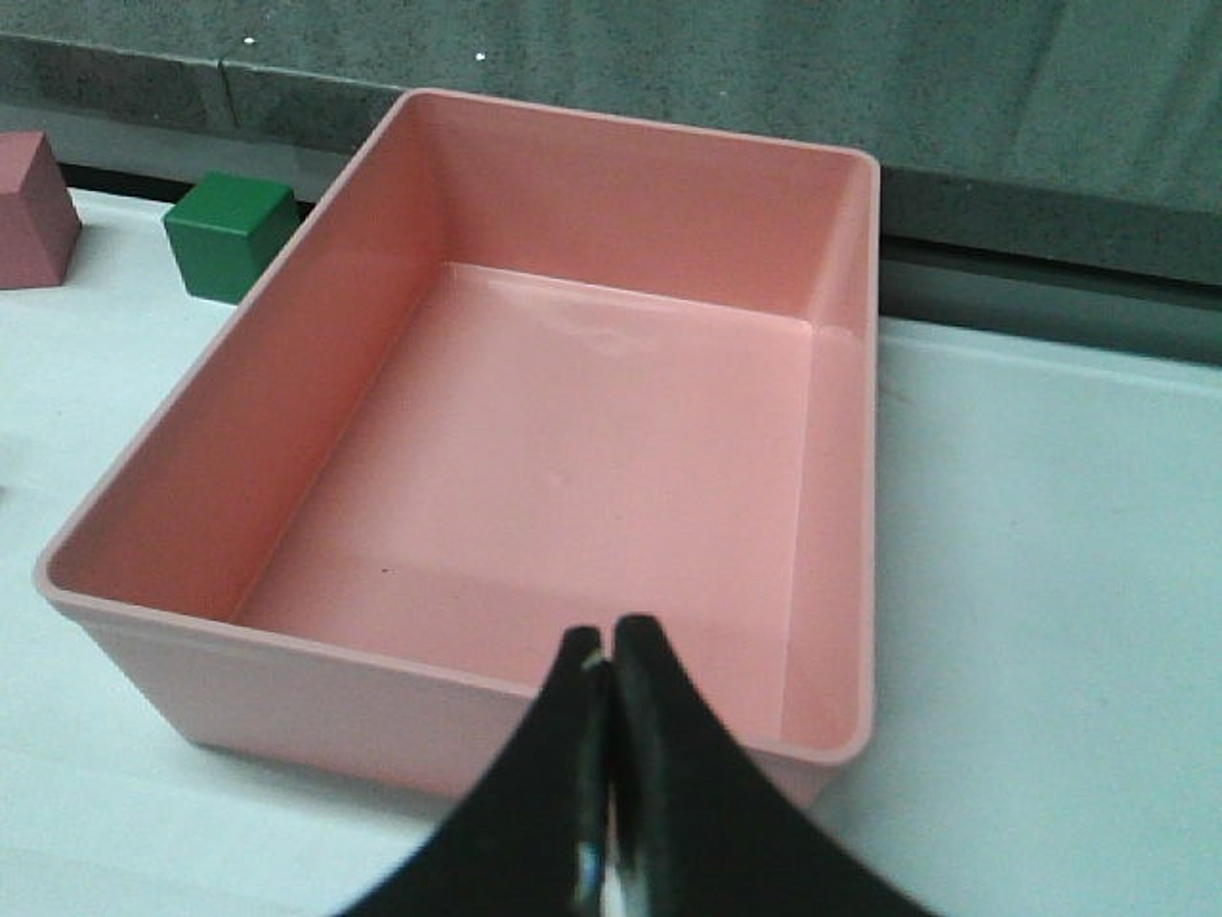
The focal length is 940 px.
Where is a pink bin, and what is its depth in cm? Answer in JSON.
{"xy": [545, 383], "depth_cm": 47.9}
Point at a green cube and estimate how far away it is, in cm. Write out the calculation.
Pixel: (231, 224)
Edges: (183, 282), (263, 180)
Size in pixels = √((263 - 183)² + (282 - 180)²) = 130 px
Physical size ≈ 6.9 cm
Distance = focal length × physical size / size in pixels = 940 × 6.9 / 130 = 49.9 cm
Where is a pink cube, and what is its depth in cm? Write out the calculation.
Pixel: (41, 224)
Edges: (40, 132), (40, 285)
Size in pixels = 285 - 132 = 153 px
Physical size ≈ 8.1 cm
Distance = focal length × physical size / size in pixels = 940 × 8.1 / 153 = 49.8 cm
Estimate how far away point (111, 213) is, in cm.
56.3
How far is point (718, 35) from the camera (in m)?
0.565
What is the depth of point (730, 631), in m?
0.382
